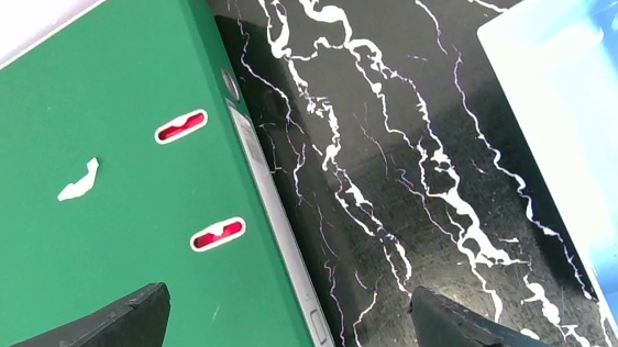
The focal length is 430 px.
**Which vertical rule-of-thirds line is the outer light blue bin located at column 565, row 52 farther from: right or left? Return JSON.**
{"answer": "left"}

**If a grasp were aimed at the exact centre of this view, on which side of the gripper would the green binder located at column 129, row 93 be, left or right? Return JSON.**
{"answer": "left"}

